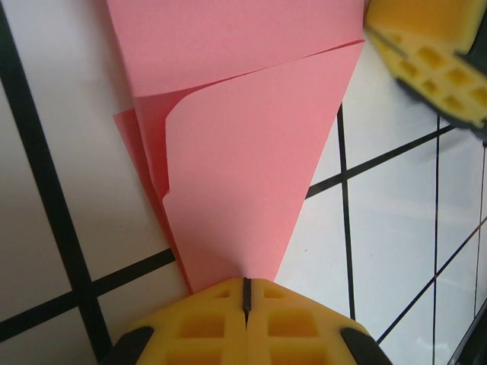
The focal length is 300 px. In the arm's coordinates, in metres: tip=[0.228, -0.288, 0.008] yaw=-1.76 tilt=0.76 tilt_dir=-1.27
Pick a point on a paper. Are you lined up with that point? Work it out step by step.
Paper: pixel (243, 175)
Going straight down, the gripper lands at: (240, 290)
Error right in the picture: about -0.001 m
Error up in the picture: about 0.037 m
Picture right, in the arm's axes = (cos(yaw), sin(yaw)) = (cos(-1.76), sin(-1.76)) = (-0.188, -0.982)
Picture up, in the arm's axes = (-sin(yaw), cos(yaw)) = (0.982, -0.188)
Move = error right * picture right + error up * picture up = -0.001 * (-0.188, -0.982) + 0.037 * (0.982, -0.188) = (0.037, -0.006) m
New position = tip + move = (0.228, -0.288) + (0.037, -0.006) = (0.265, -0.294) m
Distance to move = sqrt(0.037^2 + (-0.006)^2) = 0.037 m
Lined up (within 0.02 m)? 0.037 >= 0.02, so no
